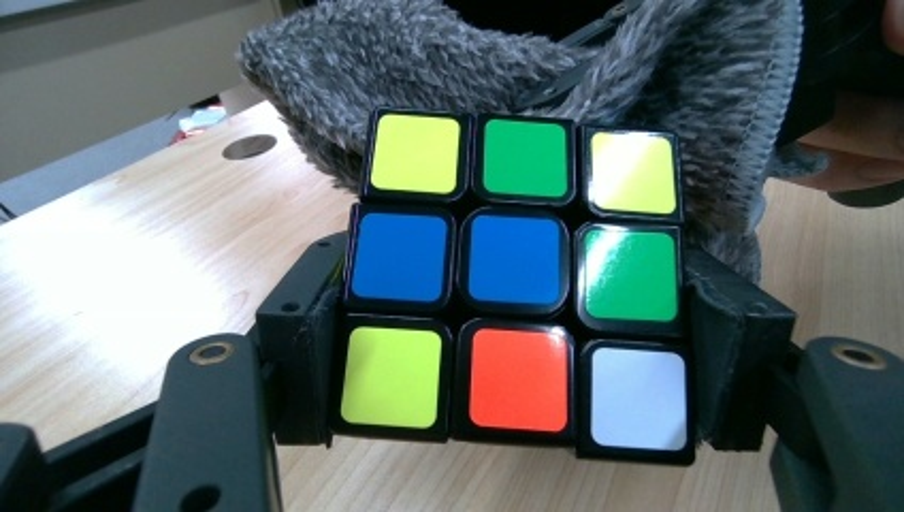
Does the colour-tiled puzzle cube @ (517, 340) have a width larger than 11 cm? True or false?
False.
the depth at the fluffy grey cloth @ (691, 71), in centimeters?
10.6 cm.
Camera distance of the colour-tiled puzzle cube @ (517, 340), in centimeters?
7.8 cm.
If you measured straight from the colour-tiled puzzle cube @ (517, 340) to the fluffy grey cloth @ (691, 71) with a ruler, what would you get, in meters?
0.077 m.
